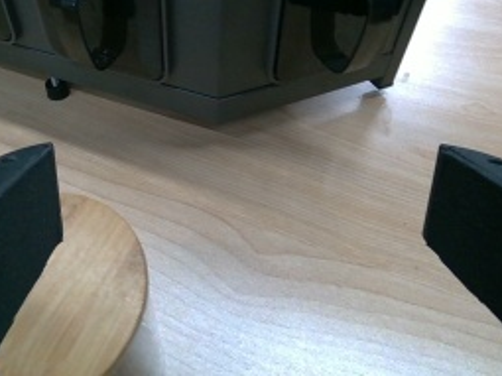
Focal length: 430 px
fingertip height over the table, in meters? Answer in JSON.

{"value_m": 0.122}

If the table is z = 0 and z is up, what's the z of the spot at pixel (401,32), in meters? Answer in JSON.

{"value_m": 0.055}

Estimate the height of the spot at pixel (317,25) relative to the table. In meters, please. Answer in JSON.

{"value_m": 0.080}

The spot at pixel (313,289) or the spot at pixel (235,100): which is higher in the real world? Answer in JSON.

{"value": "spot at pixel (235,100)"}

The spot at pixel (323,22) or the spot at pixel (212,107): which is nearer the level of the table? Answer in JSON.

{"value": "spot at pixel (212,107)"}

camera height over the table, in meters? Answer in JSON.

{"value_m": 0.210}

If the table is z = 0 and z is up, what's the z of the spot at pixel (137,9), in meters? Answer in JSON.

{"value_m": 0.090}

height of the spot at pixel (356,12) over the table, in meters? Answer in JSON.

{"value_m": 0.095}

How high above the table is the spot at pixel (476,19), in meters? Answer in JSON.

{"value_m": 0.000}

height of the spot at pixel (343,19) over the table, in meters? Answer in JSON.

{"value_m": 0.087}

